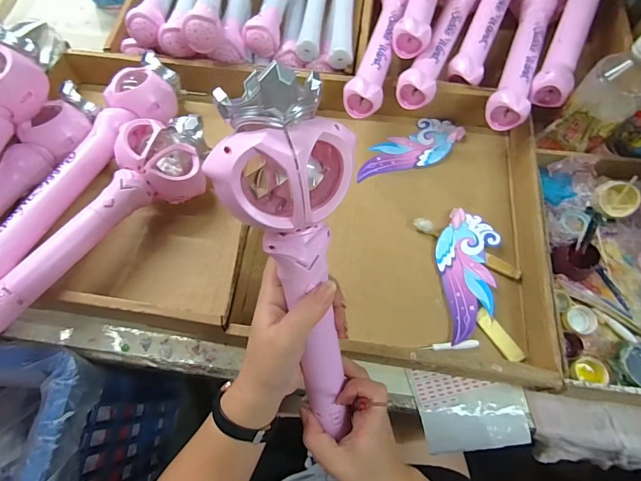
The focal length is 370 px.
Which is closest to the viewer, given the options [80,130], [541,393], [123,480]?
[541,393]

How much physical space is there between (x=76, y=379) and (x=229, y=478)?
20.9 centimetres

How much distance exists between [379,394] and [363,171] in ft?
1.015

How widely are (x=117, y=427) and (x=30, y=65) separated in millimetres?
488

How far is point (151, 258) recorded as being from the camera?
477 mm

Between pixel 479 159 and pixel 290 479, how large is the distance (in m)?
0.491

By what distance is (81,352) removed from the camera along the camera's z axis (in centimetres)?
42.5

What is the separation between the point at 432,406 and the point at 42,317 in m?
0.473

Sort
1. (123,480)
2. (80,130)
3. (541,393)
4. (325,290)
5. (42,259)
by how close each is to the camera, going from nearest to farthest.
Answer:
(325,290)
(42,259)
(541,393)
(80,130)
(123,480)

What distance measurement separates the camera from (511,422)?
417 mm

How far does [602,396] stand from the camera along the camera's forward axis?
398 mm

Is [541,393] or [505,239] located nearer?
[541,393]

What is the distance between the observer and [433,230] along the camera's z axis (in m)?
0.494

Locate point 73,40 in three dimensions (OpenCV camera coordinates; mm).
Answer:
(-442, -358, 645)

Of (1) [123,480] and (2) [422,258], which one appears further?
(1) [123,480]

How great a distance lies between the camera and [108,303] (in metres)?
0.392

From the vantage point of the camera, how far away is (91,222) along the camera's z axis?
0.411 m

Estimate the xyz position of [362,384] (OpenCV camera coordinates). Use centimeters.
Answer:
(3.6, 12.5, 33.0)

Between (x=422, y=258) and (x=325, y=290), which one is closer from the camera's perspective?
(x=325, y=290)

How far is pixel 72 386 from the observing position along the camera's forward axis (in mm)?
391

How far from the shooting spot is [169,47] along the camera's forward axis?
528 millimetres

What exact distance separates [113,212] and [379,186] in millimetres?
342

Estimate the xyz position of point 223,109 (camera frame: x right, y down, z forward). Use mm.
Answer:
(-63, -84, 238)
